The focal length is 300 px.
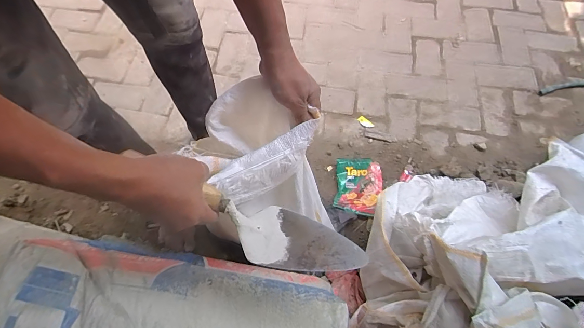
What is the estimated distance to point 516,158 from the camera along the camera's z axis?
87.9 centimetres

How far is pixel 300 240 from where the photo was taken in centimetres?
37.6

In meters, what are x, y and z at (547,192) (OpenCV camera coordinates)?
(0.521, 0.058, 0.620)

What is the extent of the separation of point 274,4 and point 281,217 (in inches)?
10.88

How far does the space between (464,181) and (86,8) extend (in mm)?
1537

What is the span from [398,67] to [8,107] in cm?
107.1

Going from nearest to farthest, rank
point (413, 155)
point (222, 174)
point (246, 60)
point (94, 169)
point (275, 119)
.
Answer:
point (94, 169) < point (222, 174) < point (275, 119) < point (413, 155) < point (246, 60)

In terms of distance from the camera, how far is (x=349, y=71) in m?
1.08

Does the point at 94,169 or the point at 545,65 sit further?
the point at 545,65

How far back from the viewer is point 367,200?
34.81 inches

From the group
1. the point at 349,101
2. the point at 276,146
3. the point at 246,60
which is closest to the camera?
the point at 276,146

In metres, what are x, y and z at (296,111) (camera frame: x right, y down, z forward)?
(0.007, -0.079, 0.459)

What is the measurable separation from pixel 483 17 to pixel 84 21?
1534 millimetres

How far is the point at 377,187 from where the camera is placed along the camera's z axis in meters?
0.89

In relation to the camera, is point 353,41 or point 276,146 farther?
point 353,41

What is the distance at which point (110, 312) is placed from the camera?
1.485 ft

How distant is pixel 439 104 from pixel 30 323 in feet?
3.69

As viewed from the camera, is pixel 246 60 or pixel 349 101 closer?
pixel 349 101

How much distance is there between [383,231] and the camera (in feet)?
2.18

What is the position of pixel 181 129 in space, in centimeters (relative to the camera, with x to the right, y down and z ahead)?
(-36.4, -11.4, 100.2)

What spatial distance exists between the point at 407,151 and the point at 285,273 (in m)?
0.54

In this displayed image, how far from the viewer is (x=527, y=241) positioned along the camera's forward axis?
55.0cm

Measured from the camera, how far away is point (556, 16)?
3.461 ft
